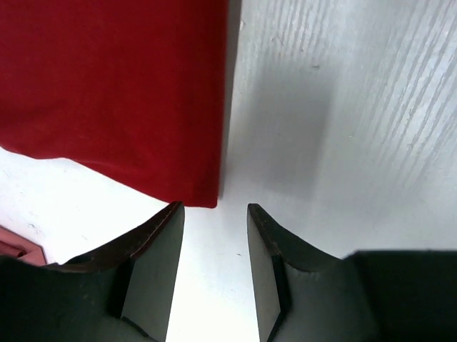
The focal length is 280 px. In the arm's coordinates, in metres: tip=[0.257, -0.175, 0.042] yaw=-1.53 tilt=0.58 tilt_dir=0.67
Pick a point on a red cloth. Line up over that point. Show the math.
Red cloth: pixel (111, 83)
Going straight down, the gripper lands at: (232, 185)
Error right in the image ≈ -0.069 m
Error up in the image ≈ 0.059 m
Image right, in the arm's axes = (cos(yaw), sin(yaw)) = (cos(-1.53), sin(-1.53)) = (0.041, -0.999)
Image up, in the arm's axes = (-sin(yaw), cos(yaw)) = (0.999, 0.041)
Move = error right · image right + error up · image up = -0.069 · (0.041, -0.999) + 0.059 · (0.999, 0.041) = (0.056, 0.071) m
Target = tip + move = (0.257, -0.175) + (0.056, 0.071) = (0.313, -0.104) m
Length of the move = √(0.056² + 0.071²) = 0.090 m
Lined up before moving (within 0.02 m)? 0.090 ≥ 0.02, so no
